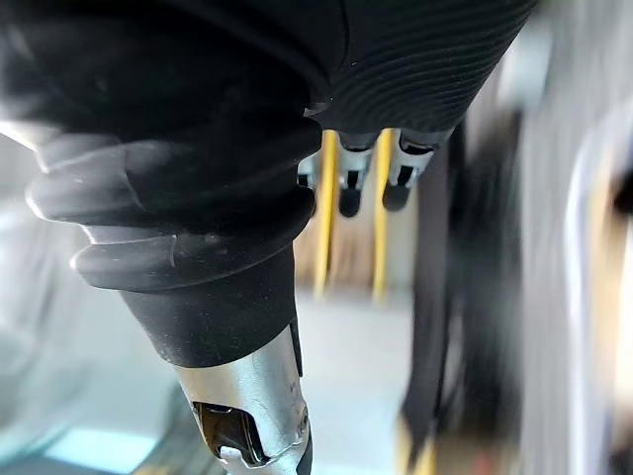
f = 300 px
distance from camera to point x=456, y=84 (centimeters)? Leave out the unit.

7.5

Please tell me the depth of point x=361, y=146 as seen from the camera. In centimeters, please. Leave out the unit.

14.7

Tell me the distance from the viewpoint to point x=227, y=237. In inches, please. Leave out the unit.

2.5

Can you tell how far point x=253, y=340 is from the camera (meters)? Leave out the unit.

0.086

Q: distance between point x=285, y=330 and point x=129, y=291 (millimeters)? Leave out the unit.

45

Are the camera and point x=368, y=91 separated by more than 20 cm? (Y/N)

N

